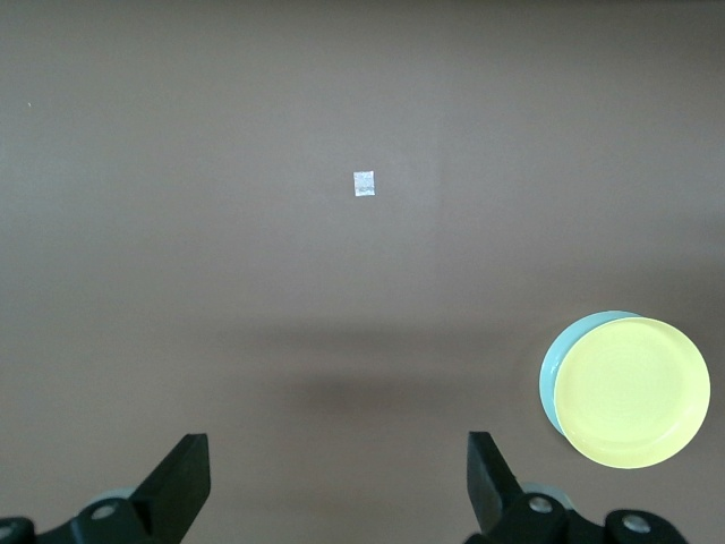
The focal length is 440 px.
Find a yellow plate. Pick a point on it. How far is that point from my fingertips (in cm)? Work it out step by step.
Where the fingertips would meet: pixel (338, 443), depth ≈ 16.4 cm
Yellow plate: pixel (632, 380), depth ≈ 53.4 cm
Ahead = object depth − fingertip depth = 53.4 − 16.4 = 37.0 cm
Right of the fingertips ≈ 33.7 cm
Down from the fingertips ≈ 6.4 cm
Straight-line distance = √(ahead² + right² + down²) = √(37.0² + 33.7² + 6.4²) = 50.5 cm
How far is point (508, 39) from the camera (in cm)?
52.2
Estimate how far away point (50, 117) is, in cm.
54.1
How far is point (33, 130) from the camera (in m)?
0.54
